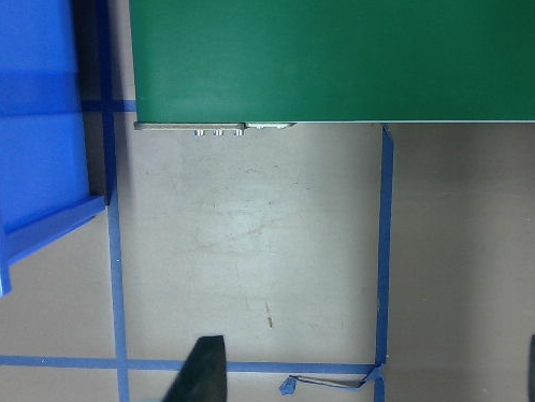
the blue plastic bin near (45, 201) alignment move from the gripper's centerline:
23 cm left and 1 cm up.
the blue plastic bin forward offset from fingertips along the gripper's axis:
21 cm.
